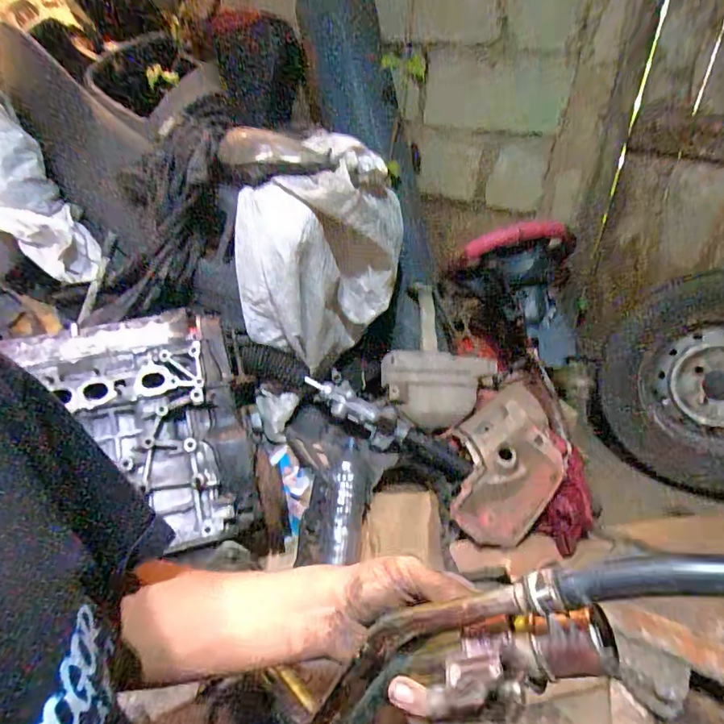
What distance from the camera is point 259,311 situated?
3.523 feet

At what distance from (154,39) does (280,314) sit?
0.823m

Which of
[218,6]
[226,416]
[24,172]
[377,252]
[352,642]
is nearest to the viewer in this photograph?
[352,642]

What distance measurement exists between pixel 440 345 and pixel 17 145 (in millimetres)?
1254

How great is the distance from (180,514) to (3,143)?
112.9cm

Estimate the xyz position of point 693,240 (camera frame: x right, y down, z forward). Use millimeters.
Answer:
(744, -272, 1068)

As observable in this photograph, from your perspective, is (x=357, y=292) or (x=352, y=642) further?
(x=357, y=292)

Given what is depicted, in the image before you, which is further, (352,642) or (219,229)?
(219,229)

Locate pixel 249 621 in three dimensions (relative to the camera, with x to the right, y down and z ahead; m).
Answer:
(-0.081, 0.186, 0.342)

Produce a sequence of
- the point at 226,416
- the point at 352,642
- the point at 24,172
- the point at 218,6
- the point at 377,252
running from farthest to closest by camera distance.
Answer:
the point at 24,172 > the point at 218,6 > the point at 377,252 > the point at 226,416 > the point at 352,642

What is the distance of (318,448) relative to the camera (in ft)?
3.953

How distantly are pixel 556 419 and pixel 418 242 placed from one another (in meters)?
0.607

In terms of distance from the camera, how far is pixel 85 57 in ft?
4.315

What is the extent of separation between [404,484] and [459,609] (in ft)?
2.916

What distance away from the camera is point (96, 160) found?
124.5 cm

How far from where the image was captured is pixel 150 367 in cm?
88.2

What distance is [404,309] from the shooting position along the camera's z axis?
4.352 feet

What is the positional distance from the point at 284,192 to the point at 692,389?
44.13 inches

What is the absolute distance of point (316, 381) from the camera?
1156mm

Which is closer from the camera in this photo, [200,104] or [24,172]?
[200,104]

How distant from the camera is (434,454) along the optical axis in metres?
1.133

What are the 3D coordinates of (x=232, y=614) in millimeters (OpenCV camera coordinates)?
(-94, 183, 346)

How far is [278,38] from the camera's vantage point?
1048mm
